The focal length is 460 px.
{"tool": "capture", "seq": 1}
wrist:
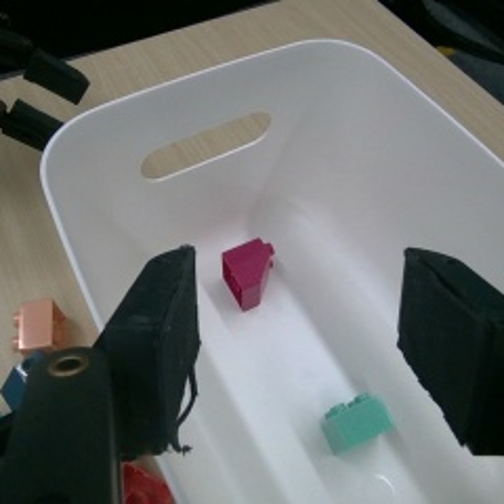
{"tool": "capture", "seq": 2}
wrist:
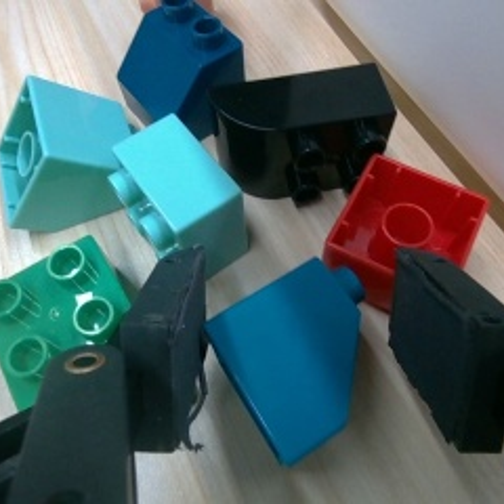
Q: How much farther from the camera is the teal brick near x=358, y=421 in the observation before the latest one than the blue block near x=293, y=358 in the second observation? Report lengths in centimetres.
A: 16.3 centimeters
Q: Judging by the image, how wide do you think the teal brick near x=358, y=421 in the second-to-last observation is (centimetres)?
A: ~2.2 centimeters
